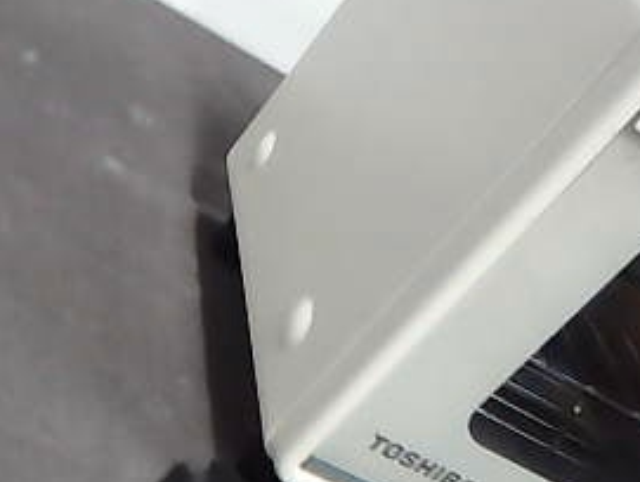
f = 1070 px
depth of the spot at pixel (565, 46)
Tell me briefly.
30.6 cm.
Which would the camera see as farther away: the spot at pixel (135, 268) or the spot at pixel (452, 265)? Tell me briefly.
Farther: the spot at pixel (135, 268)
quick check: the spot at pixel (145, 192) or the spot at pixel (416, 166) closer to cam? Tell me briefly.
Going with the spot at pixel (416, 166).
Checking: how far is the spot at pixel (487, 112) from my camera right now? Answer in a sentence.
The spot at pixel (487, 112) sits about 32.4 cm away.
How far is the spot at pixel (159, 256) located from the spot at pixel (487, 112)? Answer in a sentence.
They're about 18.2 cm apart.
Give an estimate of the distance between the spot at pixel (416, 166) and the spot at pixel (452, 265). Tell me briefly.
About 5.0 cm apart.
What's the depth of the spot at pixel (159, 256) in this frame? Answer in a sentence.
It's 45.5 cm away.
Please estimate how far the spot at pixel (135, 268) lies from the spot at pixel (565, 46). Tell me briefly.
~20.3 cm
